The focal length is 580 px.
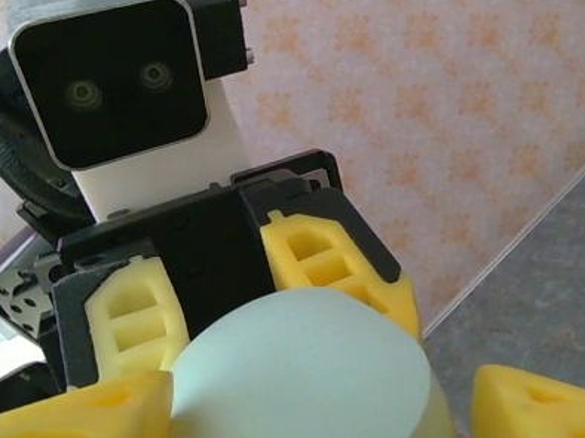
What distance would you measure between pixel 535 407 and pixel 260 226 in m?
0.092

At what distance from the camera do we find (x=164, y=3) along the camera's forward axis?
13.6cm

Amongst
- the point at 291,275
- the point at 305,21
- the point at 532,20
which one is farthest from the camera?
the point at 532,20

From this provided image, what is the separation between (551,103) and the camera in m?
0.815

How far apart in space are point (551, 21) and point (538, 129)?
155mm

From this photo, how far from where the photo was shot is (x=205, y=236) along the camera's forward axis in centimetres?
17.3

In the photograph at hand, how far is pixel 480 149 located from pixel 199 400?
0.786 m

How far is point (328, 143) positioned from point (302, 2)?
18.6 cm

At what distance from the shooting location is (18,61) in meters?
0.133

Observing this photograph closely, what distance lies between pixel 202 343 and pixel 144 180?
85 millimetres

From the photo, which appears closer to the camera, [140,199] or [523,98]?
[140,199]

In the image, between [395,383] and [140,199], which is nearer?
[395,383]

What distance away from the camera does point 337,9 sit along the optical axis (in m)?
0.731

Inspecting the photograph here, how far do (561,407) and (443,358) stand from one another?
67.6cm

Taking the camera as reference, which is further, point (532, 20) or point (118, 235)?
point (532, 20)

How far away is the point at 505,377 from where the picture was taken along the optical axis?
84mm

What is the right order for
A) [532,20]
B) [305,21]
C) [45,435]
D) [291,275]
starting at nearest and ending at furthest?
[45,435] → [291,275] → [305,21] → [532,20]

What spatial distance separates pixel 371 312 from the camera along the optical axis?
10.1 centimetres

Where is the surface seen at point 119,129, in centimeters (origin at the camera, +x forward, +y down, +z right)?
(15.2, -2.3, -4.5)

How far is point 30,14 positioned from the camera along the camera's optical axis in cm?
13.1

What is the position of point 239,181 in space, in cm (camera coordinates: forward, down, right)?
(17.6, -1.1, -1.6)

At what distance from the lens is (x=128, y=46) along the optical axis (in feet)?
0.457

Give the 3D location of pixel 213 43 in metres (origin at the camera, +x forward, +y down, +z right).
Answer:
(0.159, -0.049, -0.022)
